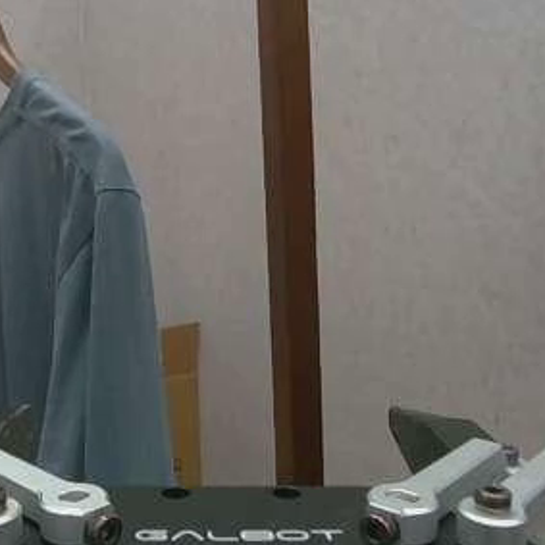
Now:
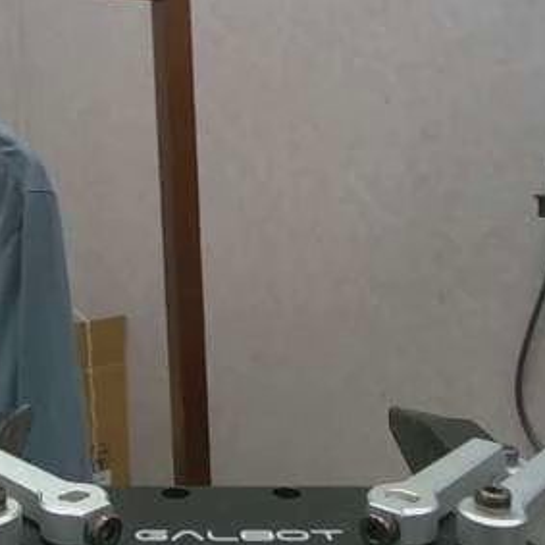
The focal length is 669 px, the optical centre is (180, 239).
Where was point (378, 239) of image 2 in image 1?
[493, 243]
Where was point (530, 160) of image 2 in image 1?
out of view
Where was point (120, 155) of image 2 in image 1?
[190, 149]
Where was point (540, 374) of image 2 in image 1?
out of view
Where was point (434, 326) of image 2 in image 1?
out of view
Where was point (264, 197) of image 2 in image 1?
[355, 195]
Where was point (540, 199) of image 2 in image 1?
out of view
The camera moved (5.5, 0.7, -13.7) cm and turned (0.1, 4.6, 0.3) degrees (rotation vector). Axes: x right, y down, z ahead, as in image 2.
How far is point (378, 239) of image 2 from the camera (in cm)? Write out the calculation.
Same point in image 1: (493, 243)
Lens distortion: small
Corrected for the turn = (493, 243) rotated by (-0.1, -4.6, -0.3) degrees = (430, 243)
Disparity in x = 430 - 378 = 52 px
Pixels from centre = 430 - 180 = 250 px
Depth = (focal length · move right - pixels from centre · move ahead) / disparity = (669 · 5.5 - 250 · (-13.7)) / 52 = (3679.5 - (-3425)) / 52 = 7104.5 / 52 = 136.6 cm
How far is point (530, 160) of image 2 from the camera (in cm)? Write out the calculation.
Same point in image 1: out of view, so can't triangulate
Depth ≈ 113.6 cm
